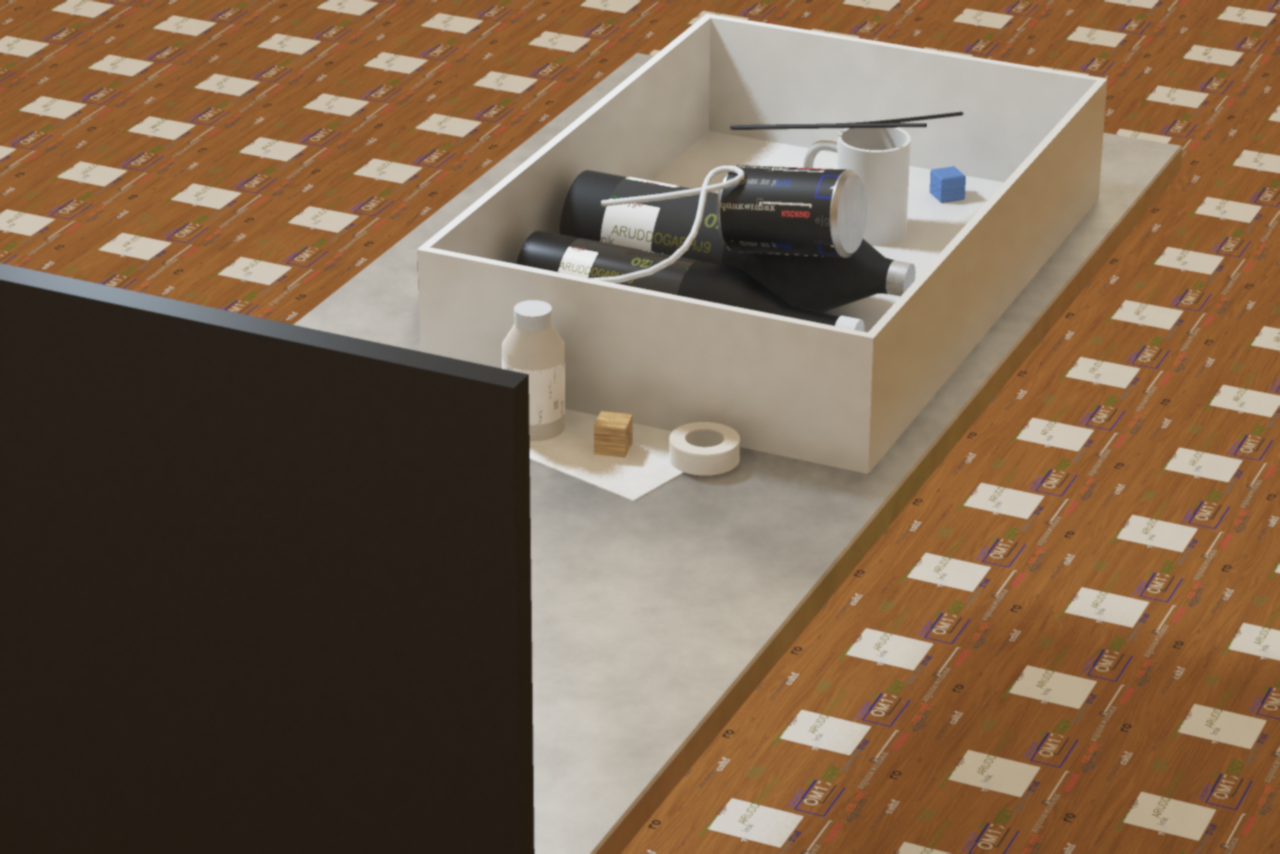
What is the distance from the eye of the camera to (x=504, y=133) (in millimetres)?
5484

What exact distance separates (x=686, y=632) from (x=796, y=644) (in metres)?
1.533

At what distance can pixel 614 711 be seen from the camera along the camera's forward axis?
2496 millimetres

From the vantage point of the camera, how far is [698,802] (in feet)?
12.530

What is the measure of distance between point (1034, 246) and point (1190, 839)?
0.899 m

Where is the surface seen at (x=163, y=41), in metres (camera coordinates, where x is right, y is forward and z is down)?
(-0.785, 5.829, -0.635)

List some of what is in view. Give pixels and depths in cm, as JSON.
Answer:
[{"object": "block", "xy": [947, 184], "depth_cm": 327.5}, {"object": "bottle", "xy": [542, 363], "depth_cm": 282.8}]

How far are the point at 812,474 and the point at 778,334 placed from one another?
0.380 ft

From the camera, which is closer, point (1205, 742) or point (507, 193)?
point (507, 193)

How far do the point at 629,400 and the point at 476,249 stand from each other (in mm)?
215

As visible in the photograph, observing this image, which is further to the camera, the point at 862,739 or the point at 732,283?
the point at 862,739

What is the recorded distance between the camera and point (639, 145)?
10.765 ft

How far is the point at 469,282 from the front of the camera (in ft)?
9.504

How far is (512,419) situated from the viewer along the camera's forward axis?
2057mm

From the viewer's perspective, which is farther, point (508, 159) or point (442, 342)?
point (508, 159)

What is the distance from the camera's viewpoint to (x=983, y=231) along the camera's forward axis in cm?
297.7

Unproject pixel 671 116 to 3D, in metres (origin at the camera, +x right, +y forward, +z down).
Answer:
(0.030, 3.340, -0.293)

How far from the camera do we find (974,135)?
331.9 centimetres
